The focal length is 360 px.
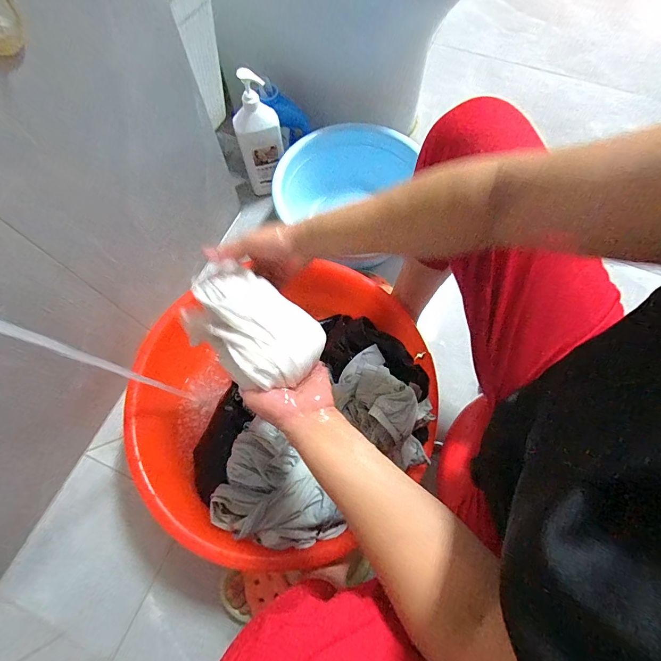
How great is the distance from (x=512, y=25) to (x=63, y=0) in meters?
1.40

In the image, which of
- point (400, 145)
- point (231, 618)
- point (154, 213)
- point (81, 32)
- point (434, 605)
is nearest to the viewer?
point (434, 605)

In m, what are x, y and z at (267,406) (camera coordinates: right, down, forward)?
(-0.066, 0.081, 0.378)

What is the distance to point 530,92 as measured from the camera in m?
1.20

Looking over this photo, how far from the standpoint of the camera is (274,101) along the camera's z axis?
805mm

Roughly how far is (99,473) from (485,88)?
5.144 ft

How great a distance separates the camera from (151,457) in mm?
583

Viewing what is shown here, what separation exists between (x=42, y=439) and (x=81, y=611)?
302 millimetres

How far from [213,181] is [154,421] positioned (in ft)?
1.70

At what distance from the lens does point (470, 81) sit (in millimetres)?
1216

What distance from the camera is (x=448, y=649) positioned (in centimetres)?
24.9

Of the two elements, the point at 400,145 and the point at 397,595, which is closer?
the point at 397,595

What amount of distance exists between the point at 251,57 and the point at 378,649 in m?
1.10

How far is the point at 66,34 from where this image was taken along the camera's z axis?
0.43 m

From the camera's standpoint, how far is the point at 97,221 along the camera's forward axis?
1.815 ft

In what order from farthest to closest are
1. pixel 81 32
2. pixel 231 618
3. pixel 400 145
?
pixel 400 145 > pixel 231 618 > pixel 81 32

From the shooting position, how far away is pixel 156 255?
70.2cm

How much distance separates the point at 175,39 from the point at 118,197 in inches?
10.24

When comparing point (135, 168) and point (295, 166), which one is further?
point (295, 166)

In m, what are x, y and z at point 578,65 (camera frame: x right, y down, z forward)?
(0.780, -0.834, 1.128)

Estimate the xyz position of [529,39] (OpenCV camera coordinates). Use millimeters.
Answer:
(686, -1002, 1233)

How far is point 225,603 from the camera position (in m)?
0.60
